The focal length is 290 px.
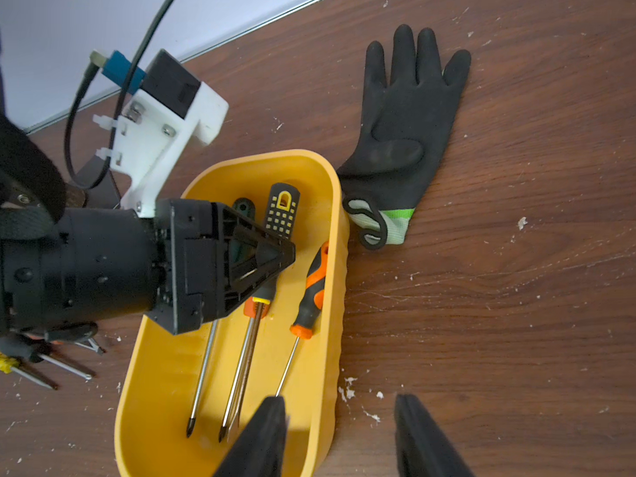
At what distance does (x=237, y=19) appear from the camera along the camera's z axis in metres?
0.468

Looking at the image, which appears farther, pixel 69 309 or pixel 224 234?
pixel 224 234

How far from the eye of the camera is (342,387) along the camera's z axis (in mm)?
234

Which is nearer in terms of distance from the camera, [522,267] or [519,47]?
[522,267]

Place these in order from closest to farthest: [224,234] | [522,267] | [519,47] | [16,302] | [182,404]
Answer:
[16,302] → [224,234] → [522,267] → [182,404] → [519,47]

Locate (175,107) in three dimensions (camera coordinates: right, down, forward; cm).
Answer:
(-8.6, -7.4, 18.3)

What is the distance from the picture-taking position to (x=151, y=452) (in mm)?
227

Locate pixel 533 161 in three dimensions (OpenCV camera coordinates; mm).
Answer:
(182, -60, 242)

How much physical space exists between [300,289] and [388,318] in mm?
85

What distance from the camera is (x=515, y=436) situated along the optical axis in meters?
0.184

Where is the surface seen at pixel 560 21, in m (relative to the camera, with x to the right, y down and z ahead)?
(0.235, -0.196, 0.280)

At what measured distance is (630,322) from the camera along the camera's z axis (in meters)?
0.183

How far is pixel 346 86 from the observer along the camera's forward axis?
1.175 ft

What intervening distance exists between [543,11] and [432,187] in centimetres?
21.0

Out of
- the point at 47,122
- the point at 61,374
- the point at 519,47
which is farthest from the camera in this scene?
the point at 47,122

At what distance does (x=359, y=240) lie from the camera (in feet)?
0.818

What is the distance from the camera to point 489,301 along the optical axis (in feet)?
0.713

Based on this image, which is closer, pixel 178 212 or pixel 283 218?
pixel 178 212

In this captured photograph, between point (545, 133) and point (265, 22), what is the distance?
16.75 inches

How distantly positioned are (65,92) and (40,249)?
64.7cm

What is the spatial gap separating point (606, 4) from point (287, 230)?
356mm

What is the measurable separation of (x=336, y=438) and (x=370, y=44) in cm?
37.0

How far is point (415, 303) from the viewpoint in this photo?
0.237 m
